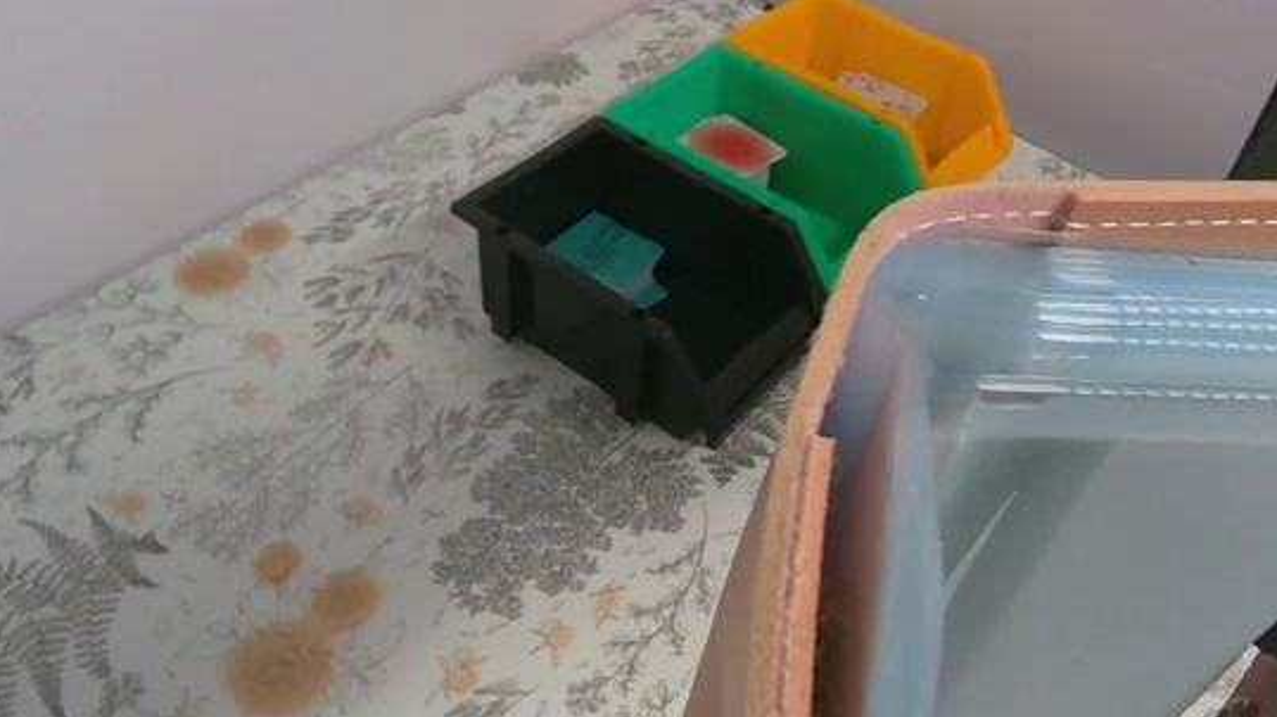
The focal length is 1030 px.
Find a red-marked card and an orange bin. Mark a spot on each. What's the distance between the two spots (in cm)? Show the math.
Red-marked card: pixel (739, 138), depth ≈ 66.9 cm
Orange bin: pixel (957, 122), depth ≈ 72.4 cm
Offset across the image ≈ 15.7 cm
Depth offset = 72.4 - 66.9 = 5.5 cm
Straight-line distance = √(offset across the image² + depth offset²) = √(15.7² + 5.5²) = 16.6 cm
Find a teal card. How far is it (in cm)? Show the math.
Location: (606, 248)
Edges: (570, 226), (656, 281)
Apparent span = √((656 - 570)² + (281 - 226)²) = 102 px
True span ≈ 6.4 cm
Depth = focal length × true span / apparent span = 1030 × 6.4 / 102 = 64.6 cm
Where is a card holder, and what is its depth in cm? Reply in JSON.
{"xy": [1147, 499], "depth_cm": 9.2}
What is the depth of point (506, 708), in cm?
44.8
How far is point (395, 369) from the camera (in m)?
0.561
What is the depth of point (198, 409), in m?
0.527
